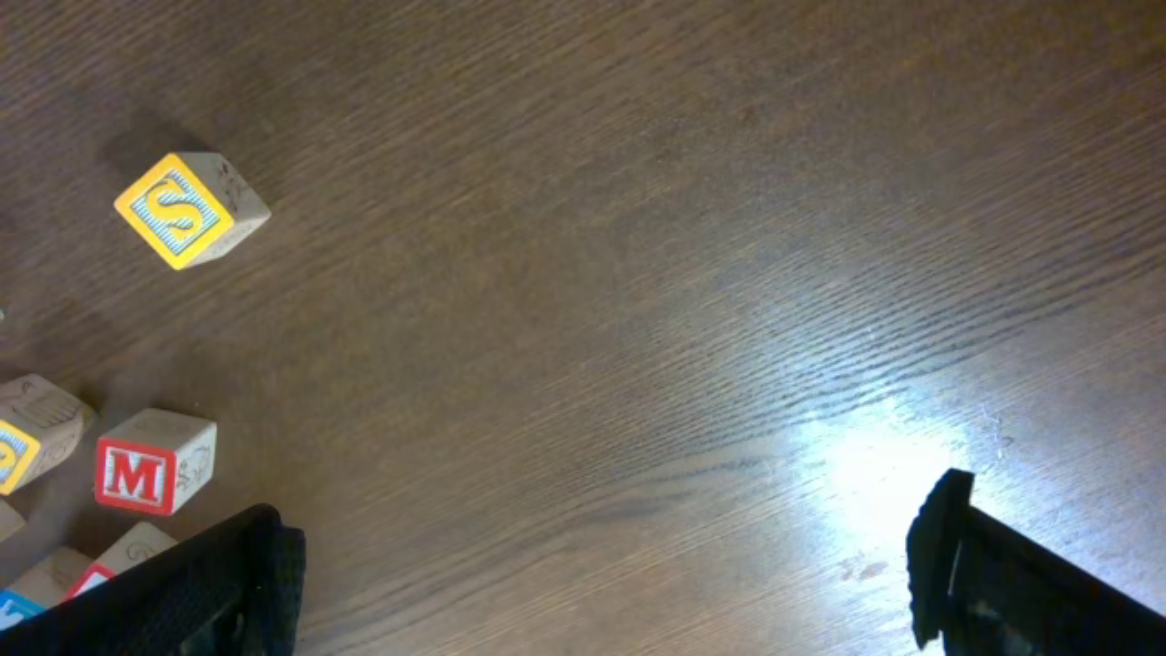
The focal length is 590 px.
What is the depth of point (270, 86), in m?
0.224
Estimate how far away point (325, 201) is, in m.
0.236
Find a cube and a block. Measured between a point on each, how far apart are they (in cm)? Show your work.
Cube: pixel (46, 418), depth ≈ 23.7 cm
Block: pixel (192, 206), depth ≈ 20.5 cm
Gap across the image ≈ 11.3 cm
Depth gap = 23.7 − 20.5 = 3.2 cm
Total distance = √(gap across the image² + depth gap²) = √(11.3² + 3.2²) = 11.7 cm
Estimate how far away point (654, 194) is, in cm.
24.2
